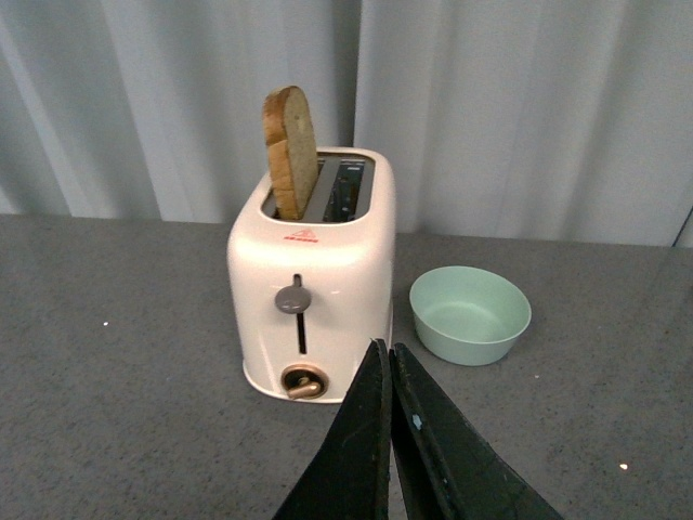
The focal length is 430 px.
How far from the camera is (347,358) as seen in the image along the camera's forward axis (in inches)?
13.16

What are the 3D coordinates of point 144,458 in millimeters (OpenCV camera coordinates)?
(-159, 151, 337)

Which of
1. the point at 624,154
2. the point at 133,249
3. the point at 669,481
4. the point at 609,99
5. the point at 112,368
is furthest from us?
the point at 133,249

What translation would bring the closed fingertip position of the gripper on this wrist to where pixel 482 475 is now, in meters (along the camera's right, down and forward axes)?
(0.011, 0.008, -0.041)

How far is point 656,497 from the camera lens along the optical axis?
1.035ft

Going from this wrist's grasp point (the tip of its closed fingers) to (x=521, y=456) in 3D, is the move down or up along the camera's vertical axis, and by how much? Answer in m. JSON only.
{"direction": "down", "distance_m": 0.130}

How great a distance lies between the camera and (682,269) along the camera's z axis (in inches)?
22.69

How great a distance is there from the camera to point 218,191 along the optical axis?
0.637m

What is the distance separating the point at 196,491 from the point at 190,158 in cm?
43.5

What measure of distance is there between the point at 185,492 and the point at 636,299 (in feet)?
1.731

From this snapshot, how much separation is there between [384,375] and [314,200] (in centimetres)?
29.4

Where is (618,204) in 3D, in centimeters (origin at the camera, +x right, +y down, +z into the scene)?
(37.6, -8.5, 59.0)

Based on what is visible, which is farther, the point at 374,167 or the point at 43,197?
the point at 43,197

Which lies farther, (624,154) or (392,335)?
(624,154)

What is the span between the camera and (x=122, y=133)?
1.977ft

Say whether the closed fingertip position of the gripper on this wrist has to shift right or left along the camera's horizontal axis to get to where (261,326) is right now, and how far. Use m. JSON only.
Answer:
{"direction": "left", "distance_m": 0.073}

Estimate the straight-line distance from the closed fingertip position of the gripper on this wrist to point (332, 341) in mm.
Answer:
225

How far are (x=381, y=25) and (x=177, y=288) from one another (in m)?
0.384

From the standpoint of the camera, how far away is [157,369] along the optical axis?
16.34 inches

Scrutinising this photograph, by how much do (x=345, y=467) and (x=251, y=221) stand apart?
0.911 ft

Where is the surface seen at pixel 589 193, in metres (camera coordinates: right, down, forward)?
(0.334, -0.100, 0.589)

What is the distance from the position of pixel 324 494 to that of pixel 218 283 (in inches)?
19.84

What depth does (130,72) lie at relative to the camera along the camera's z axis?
1.748ft

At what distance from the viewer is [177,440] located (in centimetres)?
35.1

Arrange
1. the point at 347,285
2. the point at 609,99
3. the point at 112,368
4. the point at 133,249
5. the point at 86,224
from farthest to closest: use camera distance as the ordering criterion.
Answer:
the point at 86,224, the point at 133,249, the point at 609,99, the point at 112,368, the point at 347,285

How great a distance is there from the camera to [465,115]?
1.760 ft

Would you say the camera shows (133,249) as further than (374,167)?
Yes
